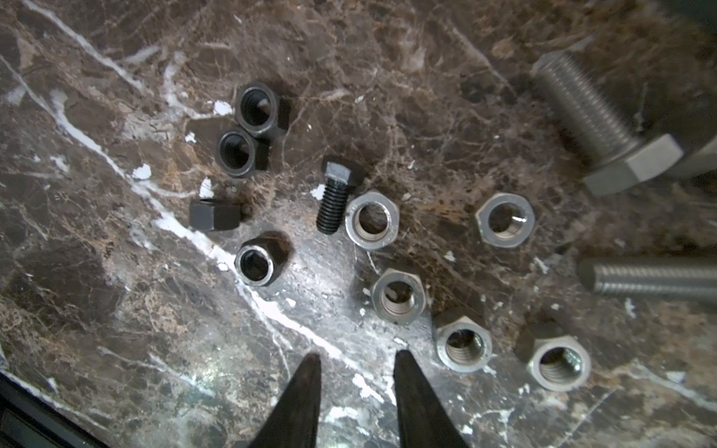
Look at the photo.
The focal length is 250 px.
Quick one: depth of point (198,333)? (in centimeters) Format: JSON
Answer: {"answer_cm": 14.8}
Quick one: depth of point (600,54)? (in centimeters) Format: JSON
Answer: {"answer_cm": 10.0}
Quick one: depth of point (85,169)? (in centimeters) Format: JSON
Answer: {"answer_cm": 14.3}
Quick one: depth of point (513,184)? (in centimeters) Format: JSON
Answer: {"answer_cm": 11.1}
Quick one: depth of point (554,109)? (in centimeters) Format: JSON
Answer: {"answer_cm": 9.7}
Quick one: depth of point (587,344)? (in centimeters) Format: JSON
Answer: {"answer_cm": 11.6}
